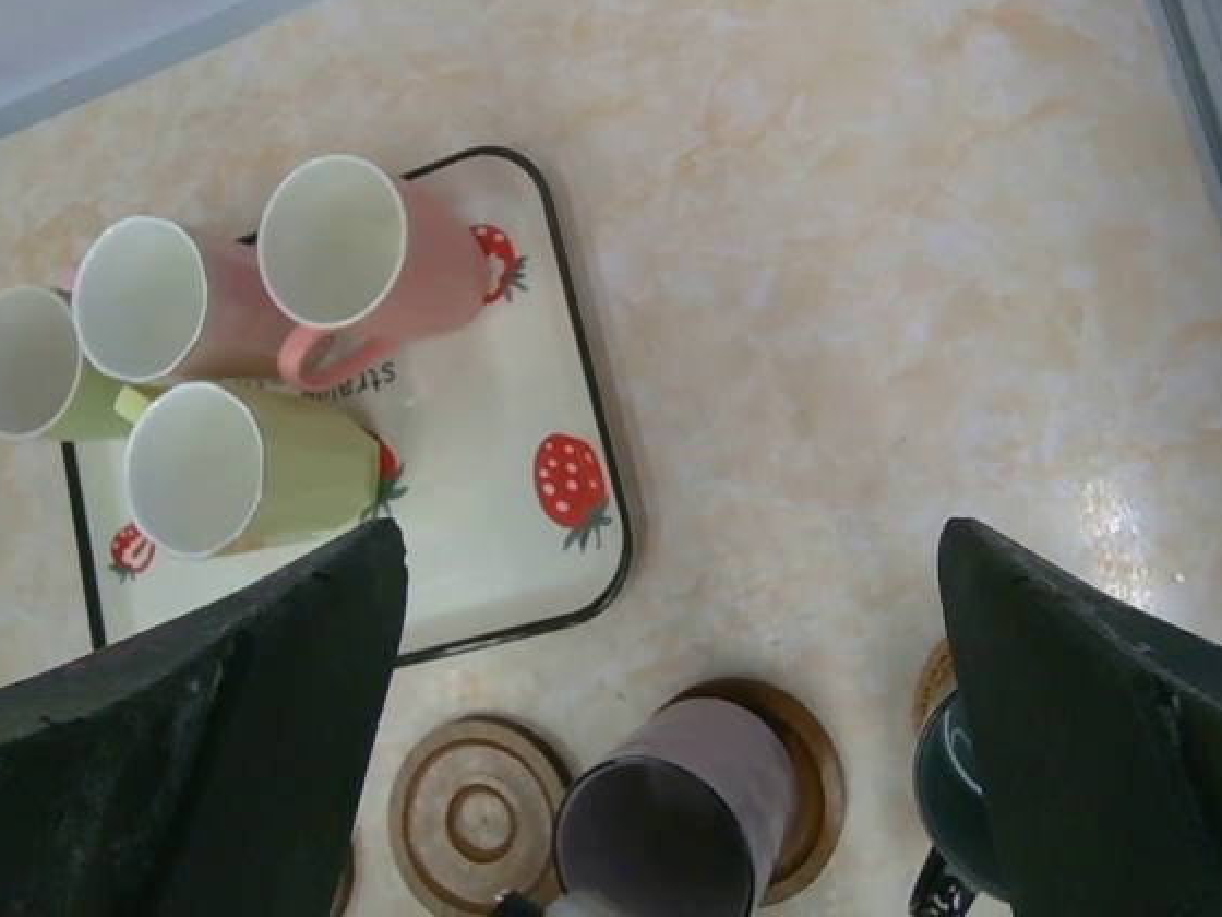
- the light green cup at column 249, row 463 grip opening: 0.074m
